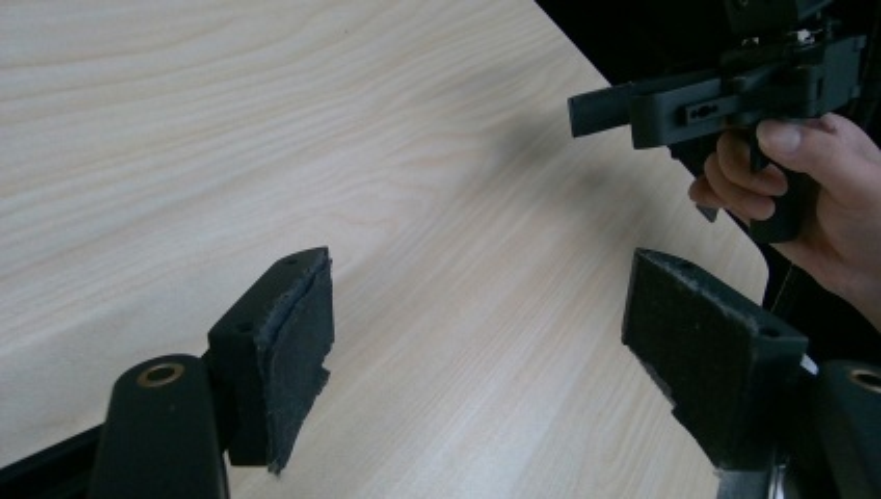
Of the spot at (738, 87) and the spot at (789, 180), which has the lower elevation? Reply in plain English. The spot at (789, 180) is lower.
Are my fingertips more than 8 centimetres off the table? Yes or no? Yes.
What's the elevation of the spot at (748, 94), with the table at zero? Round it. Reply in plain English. Its height is 12 centimetres.
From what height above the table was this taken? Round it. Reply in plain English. The camera is at 18 centimetres.
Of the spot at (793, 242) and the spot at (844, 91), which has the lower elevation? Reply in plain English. The spot at (793, 242) is lower.
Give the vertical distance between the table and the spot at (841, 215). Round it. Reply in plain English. Its height is 10 centimetres.
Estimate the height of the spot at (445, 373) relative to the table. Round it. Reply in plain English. It's 0 centimetres up.
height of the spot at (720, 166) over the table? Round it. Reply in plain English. It's 8 centimetres up.
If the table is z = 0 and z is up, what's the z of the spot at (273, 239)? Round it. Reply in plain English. Its height is 0 centimetres.
